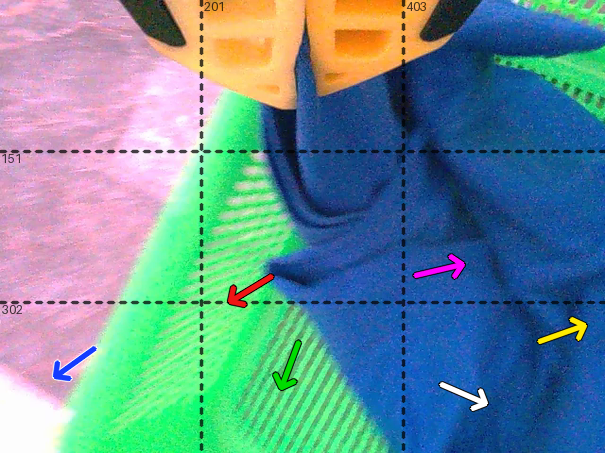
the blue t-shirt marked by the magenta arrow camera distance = 18.7 cm
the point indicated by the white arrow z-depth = 18.4 cm
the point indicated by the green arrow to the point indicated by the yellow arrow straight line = 16.5 cm
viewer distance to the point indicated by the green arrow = 22.9 cm
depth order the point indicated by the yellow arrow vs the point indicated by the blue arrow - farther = the point indicated by the blue arrow
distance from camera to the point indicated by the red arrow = 20.2 cm
